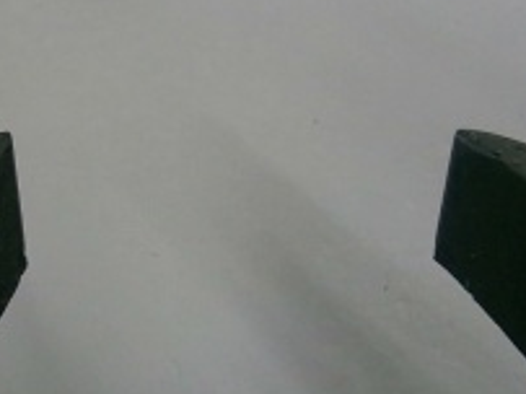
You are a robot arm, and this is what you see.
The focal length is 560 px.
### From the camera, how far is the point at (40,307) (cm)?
16.4 cm

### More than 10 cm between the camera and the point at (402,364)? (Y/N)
Y

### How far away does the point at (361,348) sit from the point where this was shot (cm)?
14.9 cm

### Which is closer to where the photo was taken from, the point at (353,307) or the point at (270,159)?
The point at (353,307)

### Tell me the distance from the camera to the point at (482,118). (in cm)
17.6 cm

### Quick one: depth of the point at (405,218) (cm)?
16.4 cm

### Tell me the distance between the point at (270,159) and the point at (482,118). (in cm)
6.4 cm

